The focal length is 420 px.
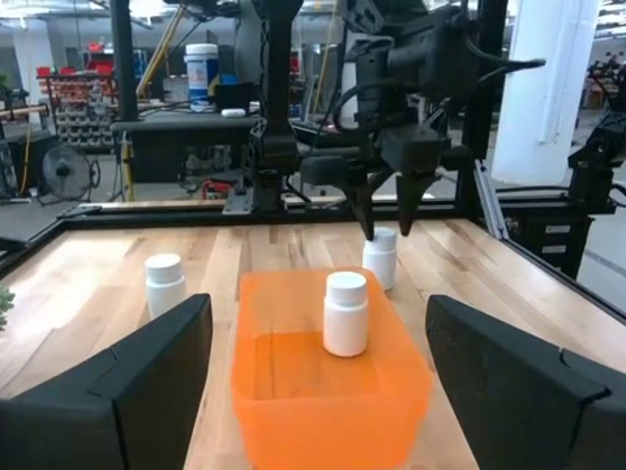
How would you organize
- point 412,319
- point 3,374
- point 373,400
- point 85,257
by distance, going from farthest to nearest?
1. point 85,257
2. point 412,319
3. point 3,374
4. point 373,400

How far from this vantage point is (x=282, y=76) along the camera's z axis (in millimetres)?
657

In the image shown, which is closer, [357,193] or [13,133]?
[357,193]

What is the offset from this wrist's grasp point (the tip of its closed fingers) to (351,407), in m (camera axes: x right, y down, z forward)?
(0.021, 0.086, 0.150)

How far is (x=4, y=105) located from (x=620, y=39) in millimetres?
5457

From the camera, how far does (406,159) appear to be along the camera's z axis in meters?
0.413

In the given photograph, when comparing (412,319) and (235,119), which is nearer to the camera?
(412,319)

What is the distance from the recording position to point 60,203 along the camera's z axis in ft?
11.101

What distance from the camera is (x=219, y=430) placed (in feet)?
1.044

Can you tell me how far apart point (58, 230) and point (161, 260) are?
38.1 cm

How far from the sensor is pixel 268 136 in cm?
68.7

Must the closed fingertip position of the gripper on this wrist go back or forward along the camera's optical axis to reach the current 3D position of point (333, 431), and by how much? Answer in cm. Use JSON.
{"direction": "forward", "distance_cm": 15.7}

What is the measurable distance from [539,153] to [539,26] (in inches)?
37.04

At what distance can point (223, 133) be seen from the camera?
102.6cm

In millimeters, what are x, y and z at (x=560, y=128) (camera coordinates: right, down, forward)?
(1929, -833, 3438)

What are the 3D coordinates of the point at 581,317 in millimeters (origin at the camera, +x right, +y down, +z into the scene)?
(294, 91, 482)

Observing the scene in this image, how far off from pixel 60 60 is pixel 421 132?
452.5cm

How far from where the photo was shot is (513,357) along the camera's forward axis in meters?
0.074

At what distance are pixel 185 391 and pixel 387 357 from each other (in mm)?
298

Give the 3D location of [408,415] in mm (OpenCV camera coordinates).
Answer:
(60, 114, 269)

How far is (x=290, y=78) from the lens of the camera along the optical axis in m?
0.661

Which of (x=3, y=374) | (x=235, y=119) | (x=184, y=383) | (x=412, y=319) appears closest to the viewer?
(x=184, y=383)

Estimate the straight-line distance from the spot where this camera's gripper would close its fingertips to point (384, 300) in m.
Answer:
0.268

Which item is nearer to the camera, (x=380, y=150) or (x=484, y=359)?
(x=484, y=359)

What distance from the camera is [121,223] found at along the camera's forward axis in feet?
2.410

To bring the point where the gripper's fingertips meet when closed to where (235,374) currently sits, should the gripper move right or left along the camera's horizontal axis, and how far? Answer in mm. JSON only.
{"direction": "left", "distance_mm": 54}

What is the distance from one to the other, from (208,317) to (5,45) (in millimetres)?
4863
